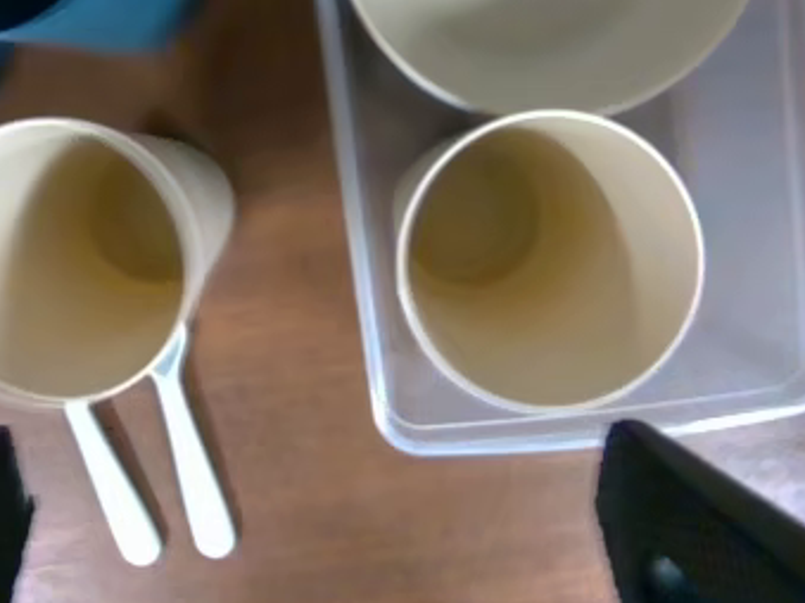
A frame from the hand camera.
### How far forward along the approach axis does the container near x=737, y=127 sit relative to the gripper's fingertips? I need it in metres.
Roughly 0.293 metres.

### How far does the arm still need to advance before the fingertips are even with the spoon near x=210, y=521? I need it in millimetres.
Roughly 222 millimetres.

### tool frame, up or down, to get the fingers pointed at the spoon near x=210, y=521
Down.

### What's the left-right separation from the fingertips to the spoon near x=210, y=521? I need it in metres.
0.060 metres to the left.

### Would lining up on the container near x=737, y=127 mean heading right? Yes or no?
Yes.

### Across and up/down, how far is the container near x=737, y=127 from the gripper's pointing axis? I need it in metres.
0.211 metres to the right; 0.070 metres down.

